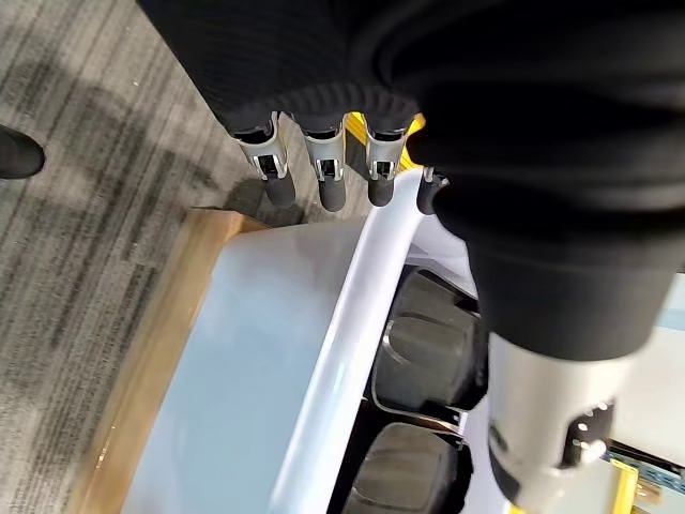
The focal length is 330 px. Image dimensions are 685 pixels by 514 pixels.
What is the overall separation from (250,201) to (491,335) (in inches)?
24.82

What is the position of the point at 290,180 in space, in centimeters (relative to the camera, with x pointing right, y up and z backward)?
(-2.9, 4.6, -16.2)

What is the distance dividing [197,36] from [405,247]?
0.539ft

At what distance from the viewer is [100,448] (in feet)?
1.612

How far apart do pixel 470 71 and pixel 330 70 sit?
1.25 inches

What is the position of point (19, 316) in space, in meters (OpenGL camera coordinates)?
(-0.457, -0.056, -0.462)

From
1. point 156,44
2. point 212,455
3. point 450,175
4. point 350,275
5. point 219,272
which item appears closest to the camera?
point 450,175

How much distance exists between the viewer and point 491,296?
0.211 feet

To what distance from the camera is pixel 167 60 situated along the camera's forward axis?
54.3 cm

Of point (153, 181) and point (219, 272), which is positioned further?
point (153, 181)

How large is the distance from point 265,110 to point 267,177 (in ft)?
0.214

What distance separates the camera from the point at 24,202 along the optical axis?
17.96 inches

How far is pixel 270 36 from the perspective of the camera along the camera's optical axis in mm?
65

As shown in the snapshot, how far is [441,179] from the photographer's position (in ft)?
0.470

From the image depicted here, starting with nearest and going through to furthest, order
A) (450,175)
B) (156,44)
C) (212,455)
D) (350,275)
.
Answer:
(450,175) → (350,275) → (212,455) → (156,44)

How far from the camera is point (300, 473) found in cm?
19.4

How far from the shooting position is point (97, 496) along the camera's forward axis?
444 mm

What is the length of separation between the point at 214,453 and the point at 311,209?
53.9 cm

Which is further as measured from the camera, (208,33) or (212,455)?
(212,455)

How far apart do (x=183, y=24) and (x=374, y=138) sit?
0.087 meters

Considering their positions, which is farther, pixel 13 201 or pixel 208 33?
pixel 13 201

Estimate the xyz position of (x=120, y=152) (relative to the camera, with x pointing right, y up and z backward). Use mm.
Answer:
(-352, 190, -517)

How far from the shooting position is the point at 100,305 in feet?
1.697
